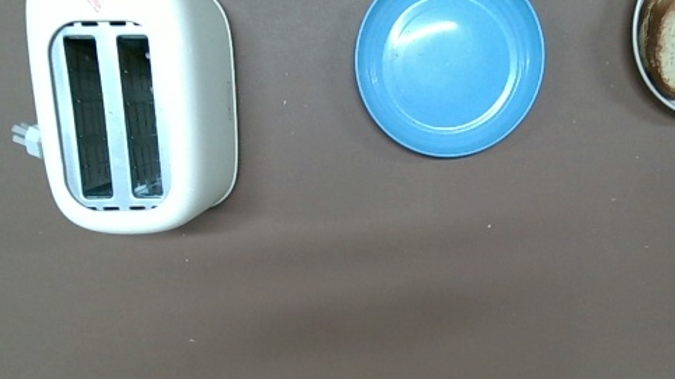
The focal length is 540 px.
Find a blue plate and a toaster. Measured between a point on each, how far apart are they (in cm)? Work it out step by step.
Blue plate: pixel (450, 46), depth ≈ 57.6 cm
Toaster: pixel (133, 134), depth ≈ 46.1 cm
Difference in the image plane ≈ 31.1 cm
Depth difference = 57.6 − 46.1 = 11.5 cm
Straight-line distance = √(difference in the image plane² + depth difference²) = √(31.1² + 11.5²) = 33.2 cm
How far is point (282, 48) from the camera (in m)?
0.581
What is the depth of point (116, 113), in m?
0.440
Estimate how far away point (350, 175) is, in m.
0.615
